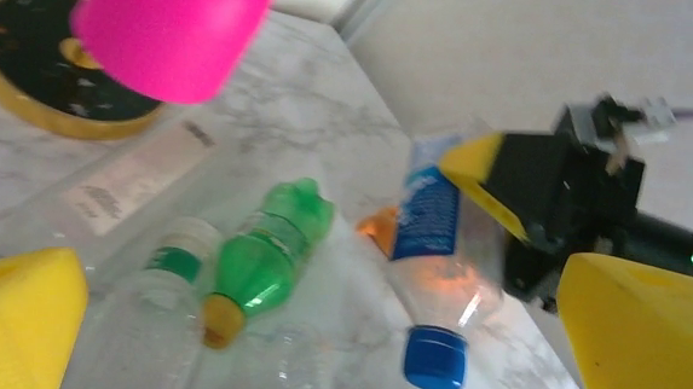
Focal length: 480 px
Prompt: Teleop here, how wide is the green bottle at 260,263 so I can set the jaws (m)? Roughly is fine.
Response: roughly 0.06 metres

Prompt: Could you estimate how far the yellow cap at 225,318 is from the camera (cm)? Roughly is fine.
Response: Approximately 29 centimetres.

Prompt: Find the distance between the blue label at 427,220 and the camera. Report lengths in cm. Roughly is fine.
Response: Approximately 26 centimetres.

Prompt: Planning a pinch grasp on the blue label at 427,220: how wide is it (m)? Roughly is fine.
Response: I'd put it at 0.03 metres.

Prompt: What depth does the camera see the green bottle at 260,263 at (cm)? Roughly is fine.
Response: Looks like 32 centimetres.

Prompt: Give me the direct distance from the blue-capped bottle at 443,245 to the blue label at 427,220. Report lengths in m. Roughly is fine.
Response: Just about 0.02 metres.

